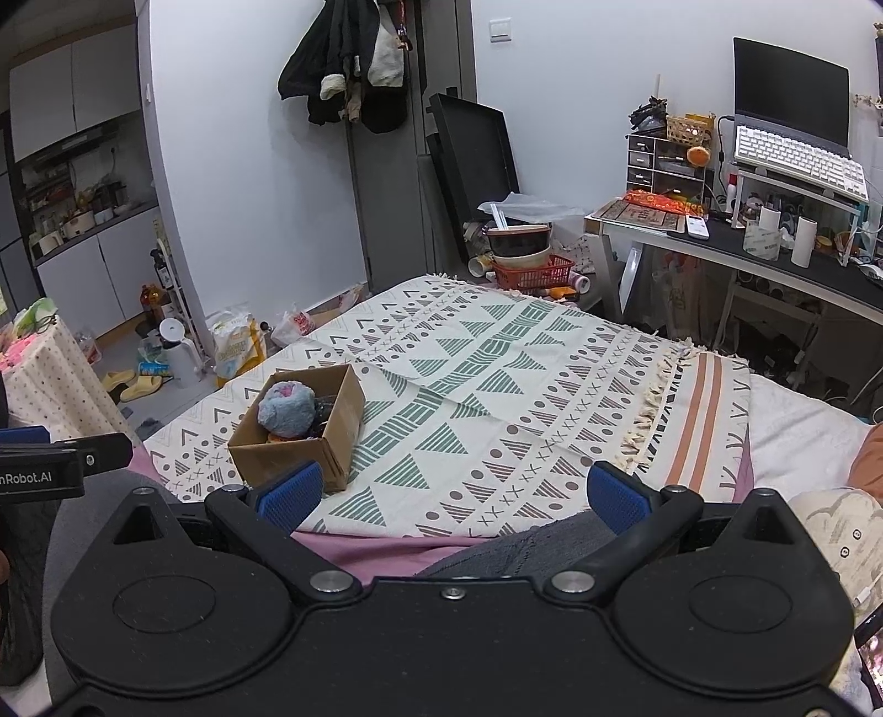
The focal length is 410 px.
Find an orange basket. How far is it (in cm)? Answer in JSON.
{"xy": [553, 274], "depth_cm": 101.2}
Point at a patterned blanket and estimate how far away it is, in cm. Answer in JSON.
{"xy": [495, 396], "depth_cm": 67.6}
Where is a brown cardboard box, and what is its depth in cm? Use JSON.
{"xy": [262, 461], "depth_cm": 49.6}
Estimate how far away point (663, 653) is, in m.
0.037
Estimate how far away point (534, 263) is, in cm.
97.7
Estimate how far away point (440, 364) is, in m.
0.784
